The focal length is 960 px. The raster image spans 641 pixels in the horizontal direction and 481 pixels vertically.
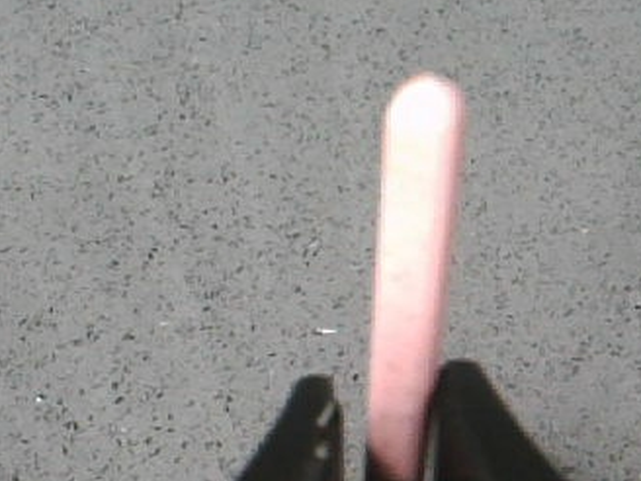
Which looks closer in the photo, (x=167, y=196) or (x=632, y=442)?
(x=632, y=442)

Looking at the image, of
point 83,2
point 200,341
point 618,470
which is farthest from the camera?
point 83,2

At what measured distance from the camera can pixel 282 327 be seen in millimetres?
314

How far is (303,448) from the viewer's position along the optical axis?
3.69 inches

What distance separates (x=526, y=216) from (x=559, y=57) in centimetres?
7.6

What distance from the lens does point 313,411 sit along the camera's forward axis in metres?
0.102

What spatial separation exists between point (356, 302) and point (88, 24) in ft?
0.550

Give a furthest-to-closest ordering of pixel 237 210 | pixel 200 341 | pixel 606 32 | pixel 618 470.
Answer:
pixel 606 32, pixel 237 210, pixel 200 341, pixel 618 470

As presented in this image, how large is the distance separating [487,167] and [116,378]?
0.477 ft

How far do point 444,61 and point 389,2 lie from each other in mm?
39

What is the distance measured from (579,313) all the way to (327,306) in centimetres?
8.2

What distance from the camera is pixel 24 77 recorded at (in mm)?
379

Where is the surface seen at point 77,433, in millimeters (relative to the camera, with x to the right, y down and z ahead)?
(-73, 57, 300)

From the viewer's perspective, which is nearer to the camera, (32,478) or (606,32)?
(32,478)

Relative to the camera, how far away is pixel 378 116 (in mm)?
358

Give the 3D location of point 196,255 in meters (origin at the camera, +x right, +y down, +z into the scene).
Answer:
(-0.042, 0.005, 0.331)

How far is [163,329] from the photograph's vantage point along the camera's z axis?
317mm

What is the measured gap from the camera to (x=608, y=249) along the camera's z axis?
0.321 meters

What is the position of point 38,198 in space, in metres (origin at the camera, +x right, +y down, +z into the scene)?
(-0.099, -0.015, 0.348)

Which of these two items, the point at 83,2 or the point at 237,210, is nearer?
the point at 237,210

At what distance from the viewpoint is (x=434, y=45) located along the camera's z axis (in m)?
0.375

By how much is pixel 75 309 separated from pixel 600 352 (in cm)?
17.0

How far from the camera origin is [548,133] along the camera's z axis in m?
0.349
